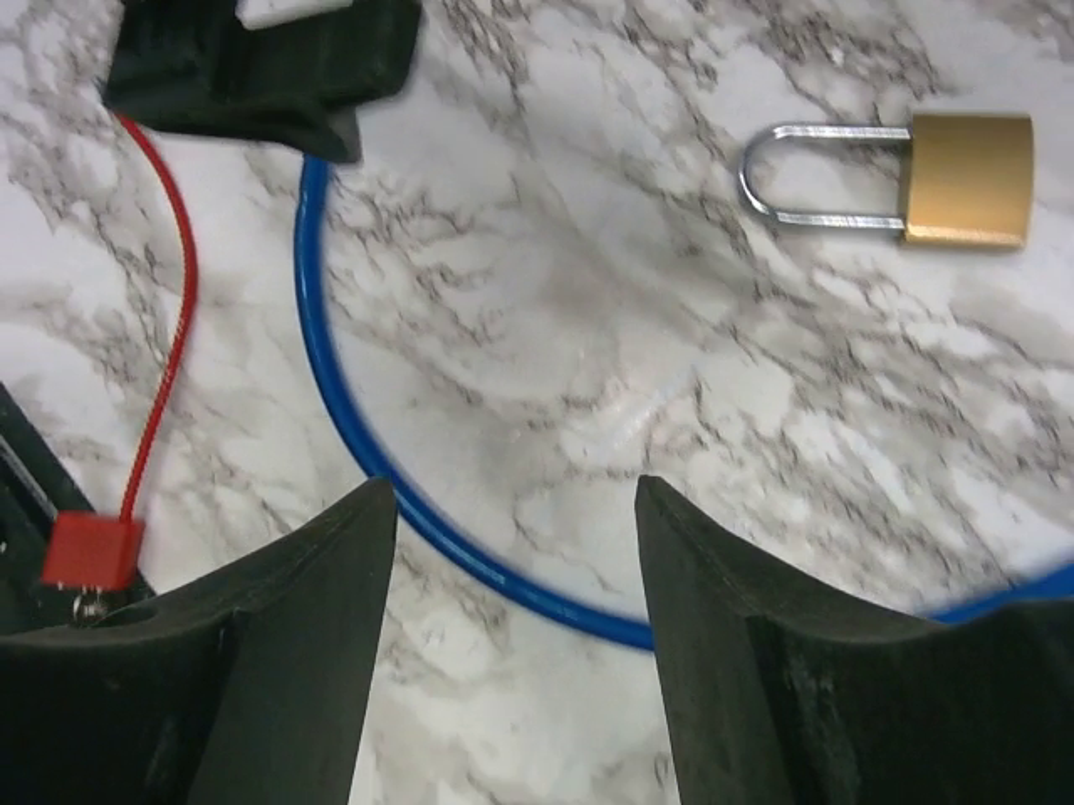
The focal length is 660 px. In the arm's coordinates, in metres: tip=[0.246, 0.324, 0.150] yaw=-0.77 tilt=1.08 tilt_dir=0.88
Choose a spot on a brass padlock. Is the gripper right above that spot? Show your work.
Brass padlock: pixel (967, 193)
Going straight down, the gripper lands at: (574, 515)
Gap right in the image ≈ 0.165 m
Gap up in the image ≈ 0.126 m
Image right, in the arm's axes = (cos(yaw), sin(yaw)) = (cos(-0.77), sin(-0.77)) = (0.718, -0.696)
Image up, in the arm's axes = (-sin(yaw), cos(yaw)) = (0.696, 0.718)
Move = gap right × image right + gap up × image up = 0.165 × (0.718, -0.696) + 0.126 × (0.696, 0.718) = (0.206, -0.024) m
Target = tip + move = (0.246, 0.324) + (0.206, -0.024) = (0.452, 0.300) m
Distance to move = √(0.206² + (-0.024)²) = 0.207 m
Lined up (within 0.02 m)? 0.207 ≥ 0.02, so no
